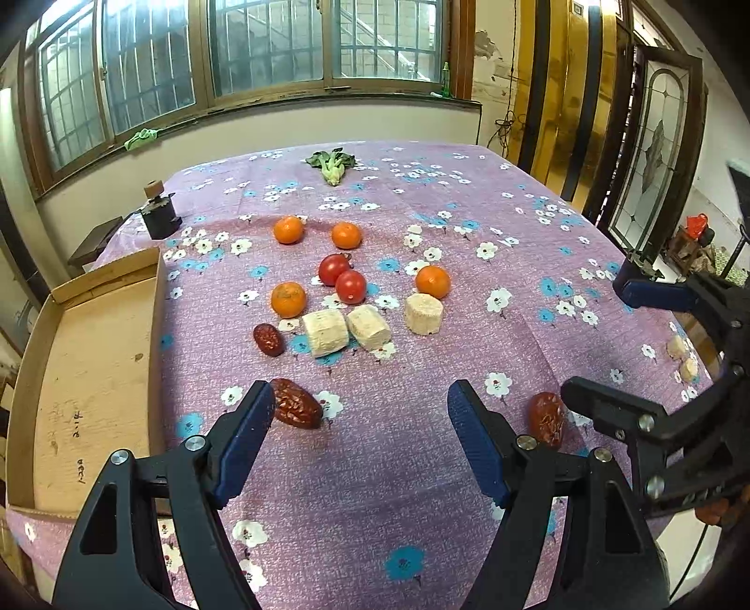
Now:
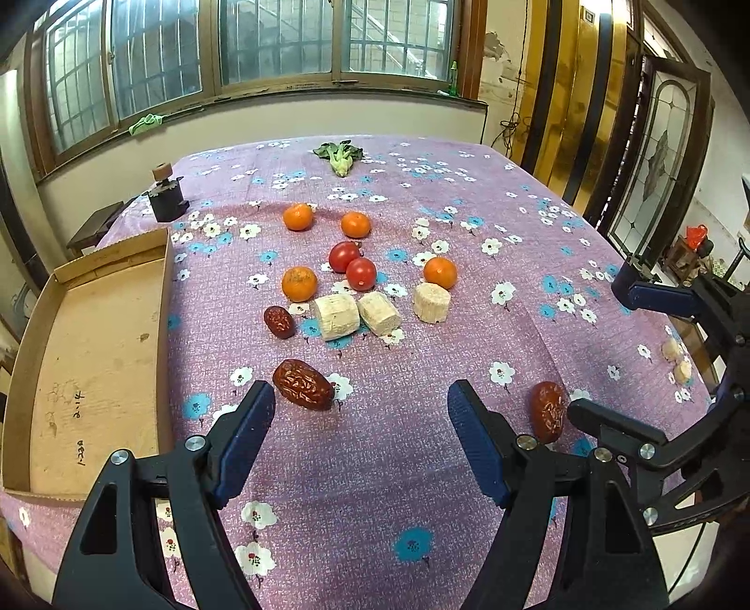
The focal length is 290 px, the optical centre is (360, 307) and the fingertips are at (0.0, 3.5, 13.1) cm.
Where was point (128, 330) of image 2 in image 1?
[123, 350]
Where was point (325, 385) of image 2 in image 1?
[313, 405]
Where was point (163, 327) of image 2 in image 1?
[156, 346]
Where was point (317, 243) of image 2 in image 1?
[307, 256]
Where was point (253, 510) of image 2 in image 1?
[244, 529]
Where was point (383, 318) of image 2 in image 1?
[372, 333]
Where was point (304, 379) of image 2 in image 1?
[291, 399]
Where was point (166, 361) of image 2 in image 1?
[159, 380]
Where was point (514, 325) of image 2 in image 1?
[511, 333]
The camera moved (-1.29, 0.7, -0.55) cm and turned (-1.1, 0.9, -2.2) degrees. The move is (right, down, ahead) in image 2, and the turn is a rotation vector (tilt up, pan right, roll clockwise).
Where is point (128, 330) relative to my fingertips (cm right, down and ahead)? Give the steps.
Same point in image 1: (123, 350)
Lens distortion: too large to triangulate
Estimated depth ~ 22.1 cm
Right of the camera ~ -23.3 cm
Down from the camera ~ 2.3 cm
From the fingertips = (right, down, depth) - fingertips = (-23.3, 2.3, 22.1) - (0.0, 3.5, 13.1) = (-23.3, -1.2, 9.0) cm
Between the fingers? no
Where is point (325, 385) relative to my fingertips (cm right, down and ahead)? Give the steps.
Same point in image 1: (313, 405)
Lens distortion: too large to triangulate
Estimated depth ~ 18.6 cm
Right of the camera = (x - centre x) * depth / focal length = (325 - 360) * 18.6 / 290 = -2.2 cm
Down from the camera = (y - centre y) * depth / focal length = (385 - 307) * 18.6 / 290 = 5.0 cm
From the fingertips = (right, down, depth) - fingertips = (-2.2, 5.0, 18.6) - (0.0, 3.5, 13.1) = (-2.2, 1.5, 5.5) cm
Between the fingers? no
